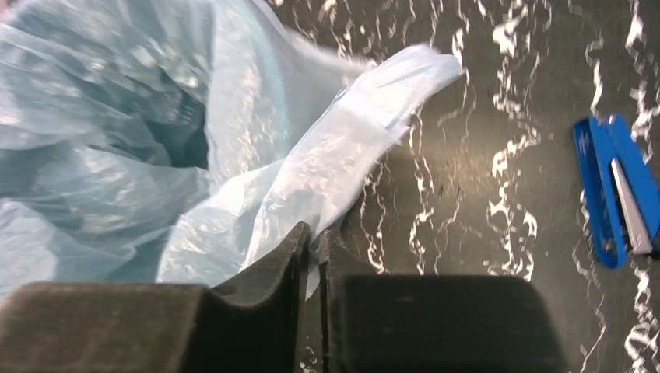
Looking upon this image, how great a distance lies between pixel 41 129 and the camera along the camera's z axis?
0.235 metres

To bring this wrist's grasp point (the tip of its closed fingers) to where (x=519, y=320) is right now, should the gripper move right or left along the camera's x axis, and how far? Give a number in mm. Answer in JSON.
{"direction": "right", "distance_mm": 25}

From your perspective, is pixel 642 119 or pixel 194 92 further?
pixel 642 119

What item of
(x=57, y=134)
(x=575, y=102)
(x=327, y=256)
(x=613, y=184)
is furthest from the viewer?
(x=575, y=102)

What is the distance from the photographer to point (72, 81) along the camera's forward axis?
0.236 m

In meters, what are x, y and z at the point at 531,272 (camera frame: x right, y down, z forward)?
(0.222, 0.092, 0.371)

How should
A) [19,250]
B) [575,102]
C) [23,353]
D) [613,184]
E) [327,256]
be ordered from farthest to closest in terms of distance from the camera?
[575,102]
[613,184]
[19,250]
[327,256]
[23,353]

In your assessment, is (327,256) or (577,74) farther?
(577,74)

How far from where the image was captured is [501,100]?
39.1cm

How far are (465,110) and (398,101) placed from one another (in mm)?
270

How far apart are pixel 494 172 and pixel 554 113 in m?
0.091

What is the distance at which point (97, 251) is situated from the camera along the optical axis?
0.809 feet

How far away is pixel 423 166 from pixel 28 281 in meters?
0.374

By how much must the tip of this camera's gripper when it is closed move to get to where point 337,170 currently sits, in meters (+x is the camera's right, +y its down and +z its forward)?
(0.011, -0.027, 0.011)

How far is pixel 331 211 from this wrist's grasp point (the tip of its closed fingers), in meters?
0.012

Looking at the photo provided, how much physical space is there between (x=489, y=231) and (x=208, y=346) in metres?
0.398

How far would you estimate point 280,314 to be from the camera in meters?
0.074

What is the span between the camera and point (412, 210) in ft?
1.347

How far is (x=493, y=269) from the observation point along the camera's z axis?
382 millimetres

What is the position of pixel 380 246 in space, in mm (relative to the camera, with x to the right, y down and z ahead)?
(62, 70, 418)

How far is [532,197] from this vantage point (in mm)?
376

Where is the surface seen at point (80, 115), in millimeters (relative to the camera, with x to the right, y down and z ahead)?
(-183, -55, 245)

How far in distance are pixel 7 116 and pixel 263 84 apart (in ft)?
0.600

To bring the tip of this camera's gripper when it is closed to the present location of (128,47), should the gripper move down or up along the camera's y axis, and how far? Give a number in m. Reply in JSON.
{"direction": "up", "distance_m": 0.116}

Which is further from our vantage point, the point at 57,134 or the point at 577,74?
the point at 577,74

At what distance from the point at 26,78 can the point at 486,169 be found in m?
0.422

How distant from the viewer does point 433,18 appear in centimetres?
42.0
